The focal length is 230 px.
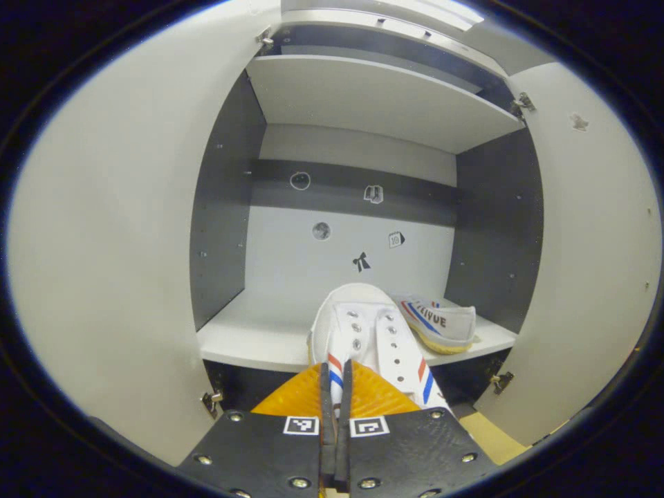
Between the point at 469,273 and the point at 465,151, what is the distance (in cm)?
37.4

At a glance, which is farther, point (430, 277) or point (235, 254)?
point (430, 277)

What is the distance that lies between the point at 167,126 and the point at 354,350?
0.250 meters

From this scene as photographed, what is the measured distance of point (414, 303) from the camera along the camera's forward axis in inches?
13.36

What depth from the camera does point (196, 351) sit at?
0.660ft

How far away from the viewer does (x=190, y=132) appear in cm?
15.3

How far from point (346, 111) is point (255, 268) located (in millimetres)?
452

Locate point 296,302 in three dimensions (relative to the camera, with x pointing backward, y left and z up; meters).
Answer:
(-0.463, 0.077, -0.132)

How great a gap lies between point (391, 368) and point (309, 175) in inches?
17.92

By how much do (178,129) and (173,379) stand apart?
26.9cm

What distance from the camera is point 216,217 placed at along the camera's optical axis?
0.294m

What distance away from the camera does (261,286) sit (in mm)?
488

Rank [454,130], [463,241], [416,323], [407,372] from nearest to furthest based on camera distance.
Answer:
[407,372] → [416,323] → [454,130] → [463,241]

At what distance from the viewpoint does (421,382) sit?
0.110 m

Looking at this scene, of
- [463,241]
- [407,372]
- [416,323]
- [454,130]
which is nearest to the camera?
[407,372]

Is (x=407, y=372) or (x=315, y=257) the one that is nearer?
(x=407, y=372)

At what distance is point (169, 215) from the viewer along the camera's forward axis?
0.515 ft

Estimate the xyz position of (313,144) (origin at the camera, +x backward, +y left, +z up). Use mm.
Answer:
(-467, 43, 281)

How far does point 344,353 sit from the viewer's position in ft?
0.442

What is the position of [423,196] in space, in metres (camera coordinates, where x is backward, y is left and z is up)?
(-0.510, -0.231, 0.152)

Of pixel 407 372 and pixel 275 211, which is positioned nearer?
pixel 407 372

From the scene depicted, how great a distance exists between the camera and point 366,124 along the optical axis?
44.5 centimetres

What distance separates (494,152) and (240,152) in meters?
0.551
